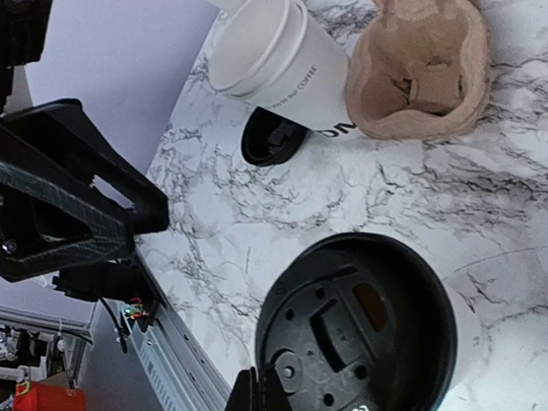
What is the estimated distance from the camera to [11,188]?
111 millimetres

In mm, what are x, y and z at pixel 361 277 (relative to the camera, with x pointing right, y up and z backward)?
(30, -24, -114)

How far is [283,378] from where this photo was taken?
0.13m

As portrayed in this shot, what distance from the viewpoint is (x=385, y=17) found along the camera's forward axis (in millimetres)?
234

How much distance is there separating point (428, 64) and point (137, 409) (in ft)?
1.91

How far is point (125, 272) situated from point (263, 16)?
0.45 meters

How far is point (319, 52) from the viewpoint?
0.22 meters

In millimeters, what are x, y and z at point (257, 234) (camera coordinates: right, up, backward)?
(-17, -30, -359)

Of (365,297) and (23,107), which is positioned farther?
(23,107)

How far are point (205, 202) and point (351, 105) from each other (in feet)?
0.91

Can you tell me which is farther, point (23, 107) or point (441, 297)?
point (23, 107)

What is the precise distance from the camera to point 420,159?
9.56 inches

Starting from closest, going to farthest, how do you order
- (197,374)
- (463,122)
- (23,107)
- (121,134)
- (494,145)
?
(23,107) → (463,122) → (494,145) → (197,374) → (121,134)

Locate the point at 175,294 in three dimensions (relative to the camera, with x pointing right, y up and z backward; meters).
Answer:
(-0.134, -0.122, -0.455)

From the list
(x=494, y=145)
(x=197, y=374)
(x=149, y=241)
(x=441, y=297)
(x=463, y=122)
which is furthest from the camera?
(x=149, y=241)

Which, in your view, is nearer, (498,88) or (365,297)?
(365,297)

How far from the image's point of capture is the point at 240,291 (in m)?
0.35

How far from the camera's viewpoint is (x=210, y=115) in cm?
52.7

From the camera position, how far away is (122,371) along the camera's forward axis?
532 mm

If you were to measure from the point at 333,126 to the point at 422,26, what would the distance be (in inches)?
4.18

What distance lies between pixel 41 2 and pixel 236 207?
12.35 inches

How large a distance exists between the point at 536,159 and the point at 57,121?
0.26 meters

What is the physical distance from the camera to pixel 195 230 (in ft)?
1.51
